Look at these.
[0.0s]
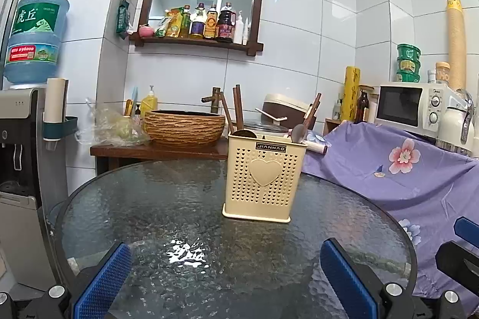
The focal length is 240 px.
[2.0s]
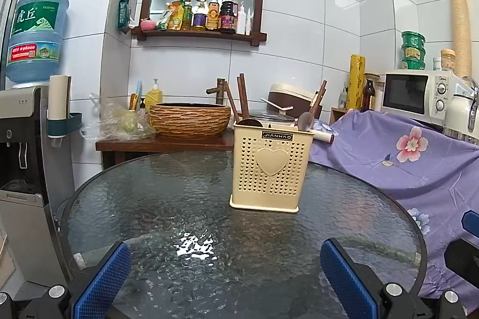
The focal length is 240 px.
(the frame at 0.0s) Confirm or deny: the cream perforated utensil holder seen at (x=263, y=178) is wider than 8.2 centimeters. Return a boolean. True
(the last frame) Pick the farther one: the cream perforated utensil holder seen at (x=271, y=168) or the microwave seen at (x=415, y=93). microwave
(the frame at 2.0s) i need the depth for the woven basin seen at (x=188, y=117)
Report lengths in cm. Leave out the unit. 93.4
